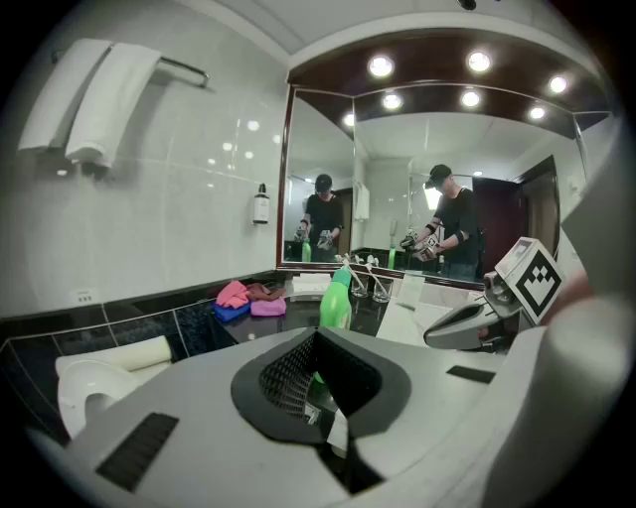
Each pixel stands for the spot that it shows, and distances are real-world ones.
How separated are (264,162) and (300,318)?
667 millimetres

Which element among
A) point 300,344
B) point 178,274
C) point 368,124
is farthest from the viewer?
point 368,124

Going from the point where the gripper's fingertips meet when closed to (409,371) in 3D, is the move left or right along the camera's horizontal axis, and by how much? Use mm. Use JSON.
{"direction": "right", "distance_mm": 34}

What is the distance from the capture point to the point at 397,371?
5.1 centimetres

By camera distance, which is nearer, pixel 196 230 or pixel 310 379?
pixel 310 379

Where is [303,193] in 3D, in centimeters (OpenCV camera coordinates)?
(-5.8, -30.2, 74.1)

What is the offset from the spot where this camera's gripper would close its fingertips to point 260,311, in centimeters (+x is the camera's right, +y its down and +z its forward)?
(-19.3, 14.8, 37.2)

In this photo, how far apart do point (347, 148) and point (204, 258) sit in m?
0.976

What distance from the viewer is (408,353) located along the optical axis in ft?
0.210

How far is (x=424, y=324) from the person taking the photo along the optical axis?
0.434 meters

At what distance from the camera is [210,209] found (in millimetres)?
453

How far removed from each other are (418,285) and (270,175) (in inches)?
31.95

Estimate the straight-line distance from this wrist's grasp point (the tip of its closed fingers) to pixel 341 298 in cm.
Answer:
12.9

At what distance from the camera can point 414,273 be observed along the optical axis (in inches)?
22.75

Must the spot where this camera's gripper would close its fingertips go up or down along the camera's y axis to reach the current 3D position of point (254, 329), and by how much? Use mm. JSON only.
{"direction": "down", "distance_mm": 179}

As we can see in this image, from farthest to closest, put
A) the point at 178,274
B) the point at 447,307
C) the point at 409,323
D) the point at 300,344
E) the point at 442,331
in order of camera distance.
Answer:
the point at 447,307, the point at 409,323, the point at 178,274, the point at 442,331, the point at 300,344

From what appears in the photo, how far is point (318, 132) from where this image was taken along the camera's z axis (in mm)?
733

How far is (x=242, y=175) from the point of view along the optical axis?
52.9cm

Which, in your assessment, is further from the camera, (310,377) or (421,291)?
(421,291)

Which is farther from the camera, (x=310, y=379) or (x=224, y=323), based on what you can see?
(x=224, y=323)

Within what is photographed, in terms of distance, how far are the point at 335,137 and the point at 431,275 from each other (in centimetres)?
92.8

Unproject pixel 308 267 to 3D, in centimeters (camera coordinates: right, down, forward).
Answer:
(-3.2, 7.5, 75.6)

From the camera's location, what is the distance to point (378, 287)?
66.6cm

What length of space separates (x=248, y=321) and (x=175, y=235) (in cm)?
36.3

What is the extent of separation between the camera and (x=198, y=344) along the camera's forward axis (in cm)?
44.0

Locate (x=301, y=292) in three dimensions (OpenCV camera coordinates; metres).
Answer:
(-0.055, 0.164, 0.608)

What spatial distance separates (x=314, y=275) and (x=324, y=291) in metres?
0.117
